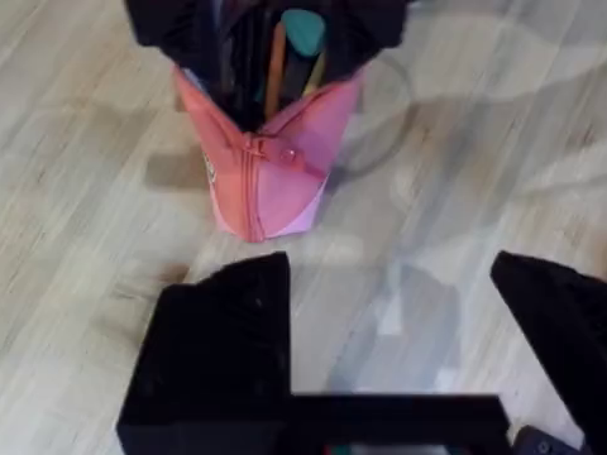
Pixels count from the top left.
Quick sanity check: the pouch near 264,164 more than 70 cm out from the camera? no
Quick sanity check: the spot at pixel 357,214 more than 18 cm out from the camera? yes
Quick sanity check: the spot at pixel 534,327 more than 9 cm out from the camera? yes
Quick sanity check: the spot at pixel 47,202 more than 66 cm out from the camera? no
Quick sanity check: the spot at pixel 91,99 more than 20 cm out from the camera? yes
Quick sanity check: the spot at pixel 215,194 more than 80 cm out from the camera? no
